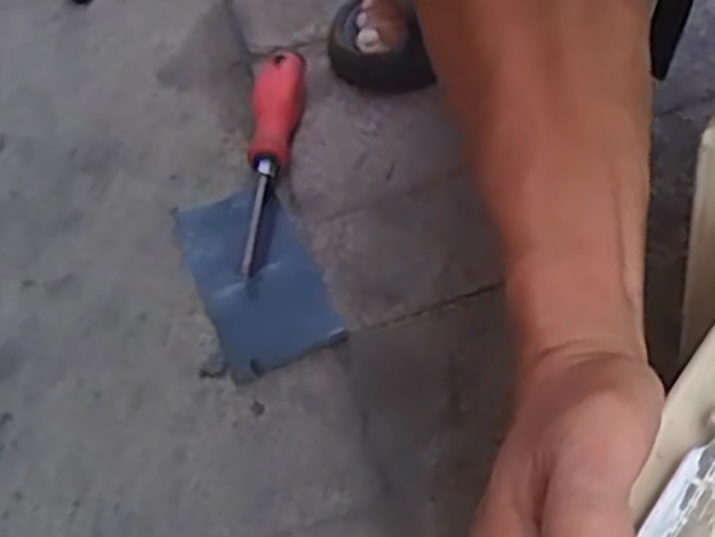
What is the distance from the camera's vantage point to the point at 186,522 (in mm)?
466

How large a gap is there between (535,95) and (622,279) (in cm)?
7.0

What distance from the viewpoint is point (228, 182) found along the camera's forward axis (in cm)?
64.6

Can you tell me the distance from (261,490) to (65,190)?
11.60 inches

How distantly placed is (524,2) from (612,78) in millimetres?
42

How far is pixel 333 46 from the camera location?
28.25 inches

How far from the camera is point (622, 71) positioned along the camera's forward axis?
0.335 m

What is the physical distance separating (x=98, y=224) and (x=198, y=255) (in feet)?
0.266

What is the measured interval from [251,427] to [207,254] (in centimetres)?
13.6

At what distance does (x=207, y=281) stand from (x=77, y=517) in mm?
160

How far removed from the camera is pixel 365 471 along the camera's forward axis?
466mm

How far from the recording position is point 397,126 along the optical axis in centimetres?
65.0

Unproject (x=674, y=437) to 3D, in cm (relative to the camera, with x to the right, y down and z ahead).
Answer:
(9.6, 5.1, 26.4)

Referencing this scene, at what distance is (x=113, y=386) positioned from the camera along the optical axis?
54.1cm

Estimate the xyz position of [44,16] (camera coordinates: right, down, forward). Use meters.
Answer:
(-0.248, -0.204, 0.834)

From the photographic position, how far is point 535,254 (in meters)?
0.305

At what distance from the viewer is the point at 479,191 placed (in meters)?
0.580

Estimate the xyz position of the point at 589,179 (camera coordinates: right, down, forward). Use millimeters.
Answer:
(81, -31, 313)
